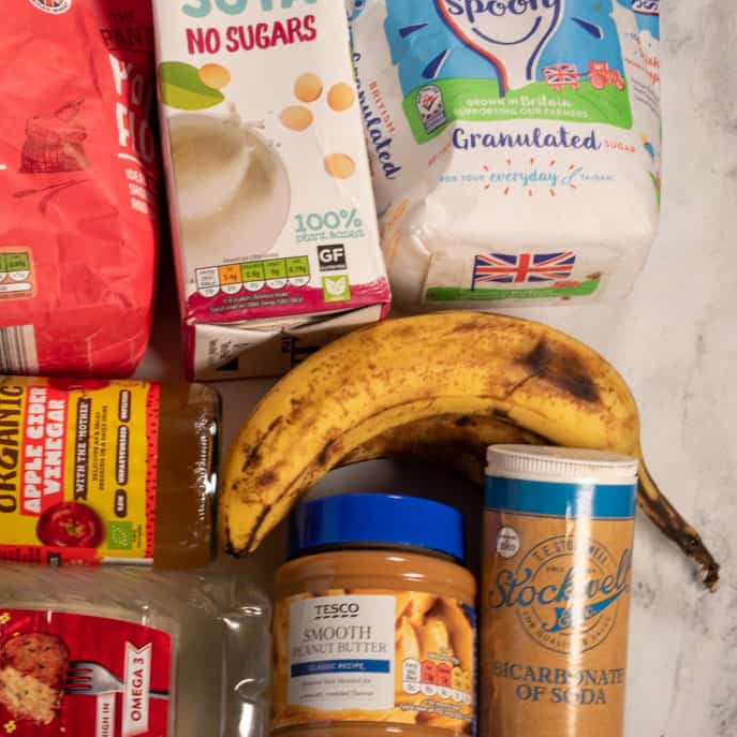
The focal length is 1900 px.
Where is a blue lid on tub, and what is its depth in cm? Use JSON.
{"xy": [377, 524], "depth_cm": 69.2}
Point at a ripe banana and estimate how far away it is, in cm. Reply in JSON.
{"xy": [430, 415], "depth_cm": 72.0}
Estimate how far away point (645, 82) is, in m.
0.744
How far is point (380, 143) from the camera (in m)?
0.738
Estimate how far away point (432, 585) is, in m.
0.687
